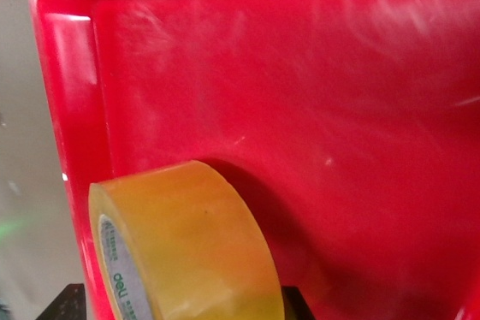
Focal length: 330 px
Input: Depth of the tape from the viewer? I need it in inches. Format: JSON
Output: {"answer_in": 4.7}
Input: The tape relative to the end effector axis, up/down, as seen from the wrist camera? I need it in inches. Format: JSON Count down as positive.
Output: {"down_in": -1.3}
